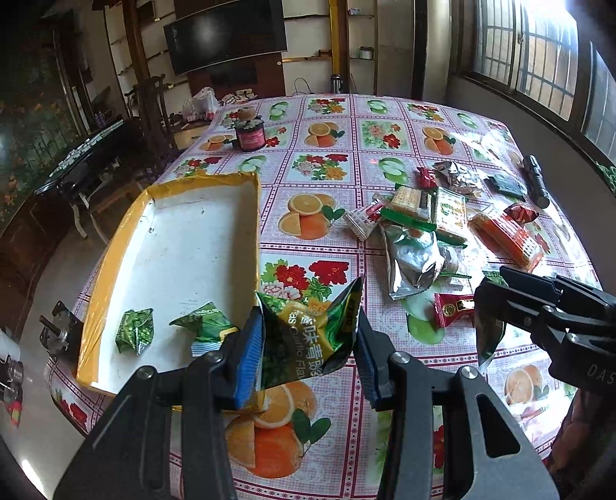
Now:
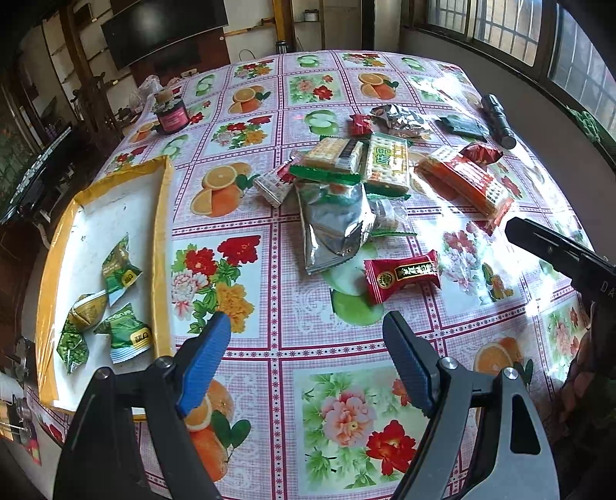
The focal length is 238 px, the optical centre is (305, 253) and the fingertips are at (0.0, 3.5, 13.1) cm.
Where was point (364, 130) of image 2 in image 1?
[431, 184]
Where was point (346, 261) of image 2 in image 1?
[420, 292]
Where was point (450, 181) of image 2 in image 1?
[496, 236]
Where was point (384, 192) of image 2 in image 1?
[449, 240]
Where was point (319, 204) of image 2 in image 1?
[402, 244]
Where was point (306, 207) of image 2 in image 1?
[391, 245]
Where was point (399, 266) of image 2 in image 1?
[459, 300]
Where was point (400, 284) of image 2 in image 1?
[459, 314]
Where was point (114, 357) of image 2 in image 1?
[197, 350]
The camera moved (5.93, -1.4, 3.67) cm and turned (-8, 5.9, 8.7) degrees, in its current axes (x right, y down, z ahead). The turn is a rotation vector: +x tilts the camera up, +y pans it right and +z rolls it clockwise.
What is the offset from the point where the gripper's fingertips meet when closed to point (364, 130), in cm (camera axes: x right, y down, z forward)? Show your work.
Same point in image 1: (431, 184)
Lens distortion: too large to triangulate
Depth by eye ~ 27.2 cm
Right of the camera ~ 7.7 cm
Down from the camera ~ -15.9 cm
From the fingertips = (right, down, depth) - fingertips = (7.7, -15.9, 27.2) - (0.0, 3.5, 13.1) = (7.7, -19.4, 14.1) cm
Between the fingers? no
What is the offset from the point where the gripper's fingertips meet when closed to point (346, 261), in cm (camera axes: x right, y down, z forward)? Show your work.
Same point in image 1: (420, 292)
Lens distortion: too large to triangulate
Depth by eye ~ 17.9 cm
Right of the camera = (x - centre x) * depth / focal length = (346 - 305) * 17.9 / 238 = 3.1 cm
Down from the camera = (y - centre y) * depth / focal length = (261 - 253) * 17.9 / 238 = 0.6 cm
From the fingertips = (right, down, depth) - fingertips = (3.1, 0.6, 17.9) - (0.0, 3.5, 13.1) = (3.1, -2.9, 4.8) cm
Between the fingers? no
